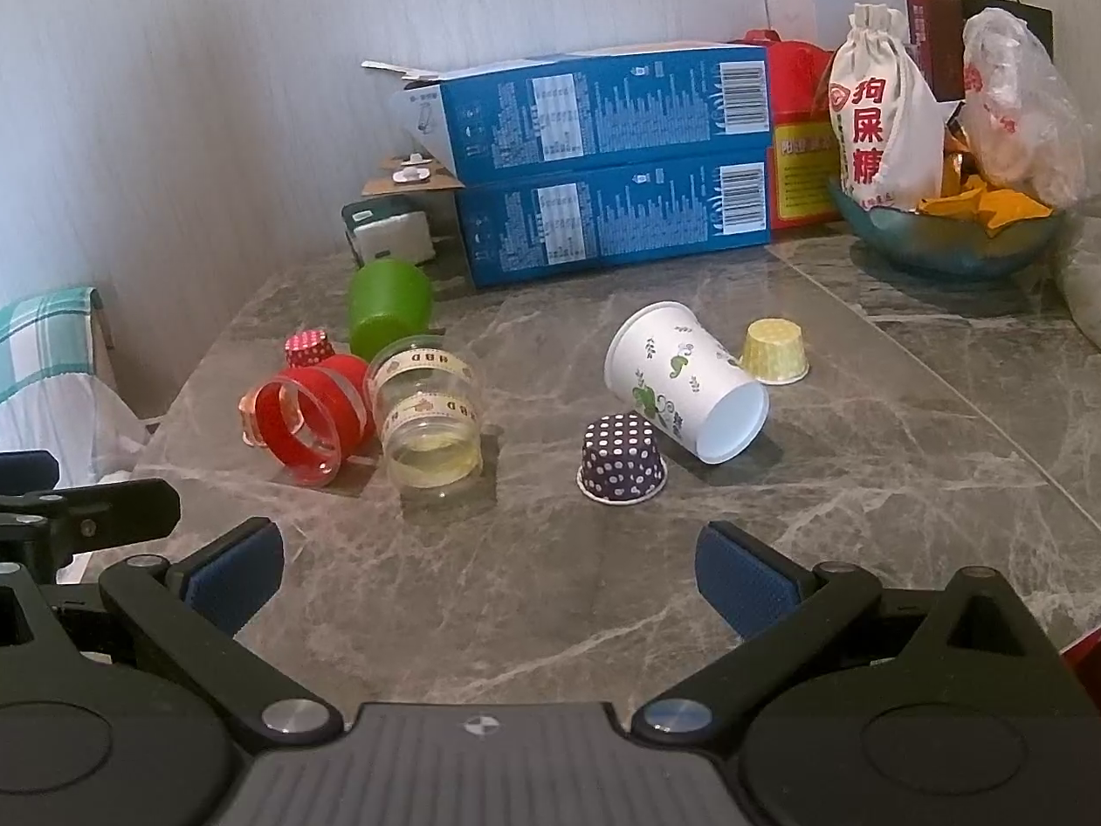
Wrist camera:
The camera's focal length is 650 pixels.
Measured end to end, the white cup @ (665, 365) is approximately 10 cm.
The estimated width of the white cup @ (665, 365) is 6 cm.
Of the green cup @ (389, 294) and the white cup @ (665, 365), the camera is closer to the white cup.
The white cup @ (665, 365) and the green cup @ (389, 294) are 23 cm apart.
